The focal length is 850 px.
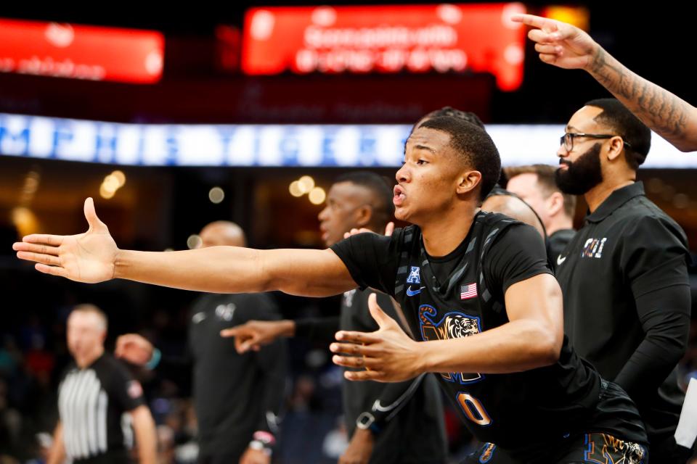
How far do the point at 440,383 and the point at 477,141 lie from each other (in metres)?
0.85

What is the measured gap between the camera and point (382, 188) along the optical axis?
489 cm

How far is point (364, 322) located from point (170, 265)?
78.2 inches

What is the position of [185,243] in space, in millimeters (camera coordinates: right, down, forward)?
(-3000, 221, 15570)

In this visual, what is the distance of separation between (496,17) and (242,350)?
34.8 ft

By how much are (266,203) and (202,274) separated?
13550mm

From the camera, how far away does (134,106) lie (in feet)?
45.5

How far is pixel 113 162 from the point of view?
13.4m

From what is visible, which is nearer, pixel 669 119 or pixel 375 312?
pixel 375 312

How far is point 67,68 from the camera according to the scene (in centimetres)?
1534

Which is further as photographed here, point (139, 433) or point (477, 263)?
point (139, 433)

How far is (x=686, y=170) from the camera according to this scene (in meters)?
12.2

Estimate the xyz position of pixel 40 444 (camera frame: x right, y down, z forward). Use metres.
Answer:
(-3.75, 2.59, 10.28)

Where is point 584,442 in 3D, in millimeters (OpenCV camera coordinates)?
(736, 659, 2643)

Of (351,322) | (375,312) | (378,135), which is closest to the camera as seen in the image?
(375,312)

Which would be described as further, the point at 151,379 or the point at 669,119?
the point at 151,379

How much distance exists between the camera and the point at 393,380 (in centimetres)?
217

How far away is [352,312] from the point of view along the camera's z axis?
4.63m

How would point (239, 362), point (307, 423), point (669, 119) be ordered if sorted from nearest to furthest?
point (669, 119), point (239, 362), point (307, 423)

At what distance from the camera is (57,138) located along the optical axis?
1340 cm

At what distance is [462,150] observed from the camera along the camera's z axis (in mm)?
2811

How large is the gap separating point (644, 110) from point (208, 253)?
1652mm

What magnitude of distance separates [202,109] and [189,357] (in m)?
7.97
